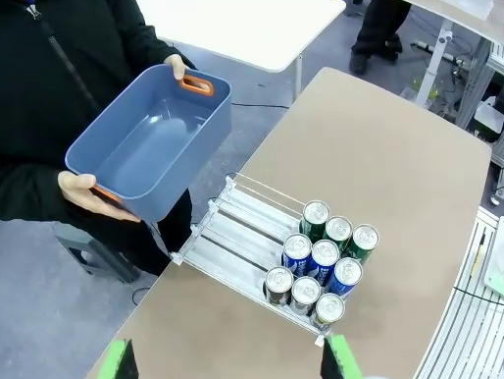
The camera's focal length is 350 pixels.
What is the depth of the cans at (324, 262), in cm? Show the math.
Physical span ~ 4.7 cm
Edge pixels: (311, 256), (334, 267)
Span in pixels = sqrt((334 - 311)**2 + (267 - 256)**2) = 25 px
Depth = focal length * physical span / span in pixels = 350 * 4.7 / 25 = 65.8 cm
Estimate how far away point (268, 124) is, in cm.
211.3
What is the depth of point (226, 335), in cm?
72.4
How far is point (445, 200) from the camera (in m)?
0.788
